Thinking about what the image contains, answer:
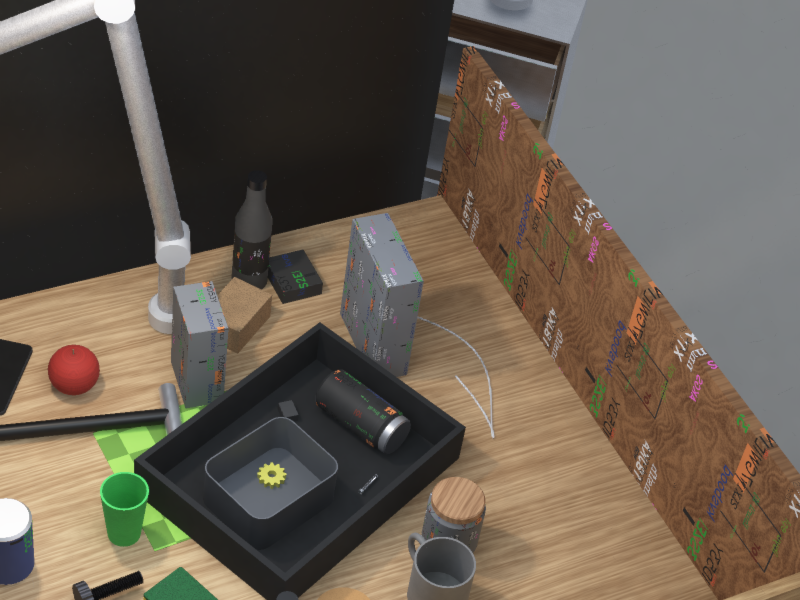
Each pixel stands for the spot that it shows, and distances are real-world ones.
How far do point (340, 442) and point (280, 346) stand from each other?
21.9 cm

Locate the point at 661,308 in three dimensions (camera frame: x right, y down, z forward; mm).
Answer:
(378, 12, 2546)

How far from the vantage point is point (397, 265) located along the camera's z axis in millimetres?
2694

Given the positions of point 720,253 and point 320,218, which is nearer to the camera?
point 320,218

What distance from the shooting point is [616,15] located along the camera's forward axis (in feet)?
16.227

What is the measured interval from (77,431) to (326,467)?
1.251ft

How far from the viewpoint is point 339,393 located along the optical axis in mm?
2698

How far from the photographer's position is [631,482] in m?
2.730

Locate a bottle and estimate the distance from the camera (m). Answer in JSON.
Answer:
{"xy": [253, 234], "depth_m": 2.825}

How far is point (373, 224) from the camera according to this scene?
108.33 inches

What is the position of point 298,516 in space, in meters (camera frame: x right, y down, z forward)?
(-0.148, 0.316, 2.571)

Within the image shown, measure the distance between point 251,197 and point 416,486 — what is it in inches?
21.01

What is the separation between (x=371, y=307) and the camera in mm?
2747

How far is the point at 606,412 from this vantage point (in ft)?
9.086

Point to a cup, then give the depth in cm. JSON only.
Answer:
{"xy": [124, 507], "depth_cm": 254.7}

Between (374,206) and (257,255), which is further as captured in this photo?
(374,206)

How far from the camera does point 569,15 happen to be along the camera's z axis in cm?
364.5

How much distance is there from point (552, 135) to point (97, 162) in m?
1.320

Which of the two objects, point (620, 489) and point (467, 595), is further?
point (620, 489)
